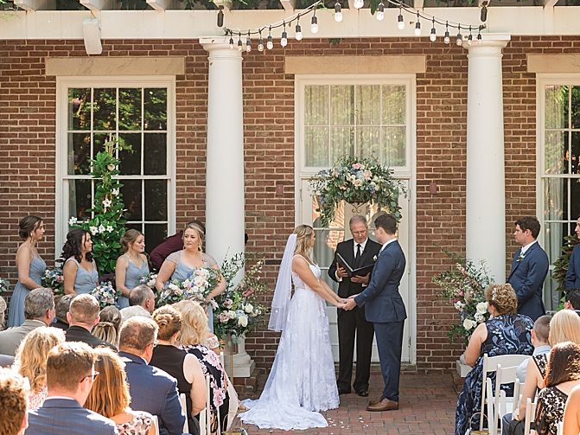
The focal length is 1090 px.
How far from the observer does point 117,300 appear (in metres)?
10.8

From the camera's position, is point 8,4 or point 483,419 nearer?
point 483,419

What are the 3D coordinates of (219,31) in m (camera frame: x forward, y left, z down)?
(10.85, 0.70, -1.87)

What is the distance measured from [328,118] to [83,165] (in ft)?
9.45

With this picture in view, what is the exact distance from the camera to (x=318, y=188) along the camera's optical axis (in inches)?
472

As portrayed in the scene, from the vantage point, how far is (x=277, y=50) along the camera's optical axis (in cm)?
1213

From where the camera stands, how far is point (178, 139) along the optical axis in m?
12.4

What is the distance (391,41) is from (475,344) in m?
4.41

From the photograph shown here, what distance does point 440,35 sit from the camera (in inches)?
428

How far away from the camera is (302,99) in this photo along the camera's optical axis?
12.3 metres

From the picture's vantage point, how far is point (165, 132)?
12449mm

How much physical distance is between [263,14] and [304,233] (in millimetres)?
2252

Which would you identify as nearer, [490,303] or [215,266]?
[490,303]

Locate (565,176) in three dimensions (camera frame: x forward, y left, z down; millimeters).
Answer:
(12172, -3108, -458)

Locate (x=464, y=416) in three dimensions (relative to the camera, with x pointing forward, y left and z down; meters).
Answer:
(8.79, -1.40, 1.59)

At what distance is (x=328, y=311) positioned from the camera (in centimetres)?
1266

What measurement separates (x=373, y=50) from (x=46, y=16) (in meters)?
3.56

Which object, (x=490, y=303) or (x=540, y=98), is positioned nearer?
(x=490, y=303)

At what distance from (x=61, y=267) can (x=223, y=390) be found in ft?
14.4

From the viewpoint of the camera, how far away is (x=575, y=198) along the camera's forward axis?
12197 millimetres

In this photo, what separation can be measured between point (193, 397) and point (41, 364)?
1500 mm
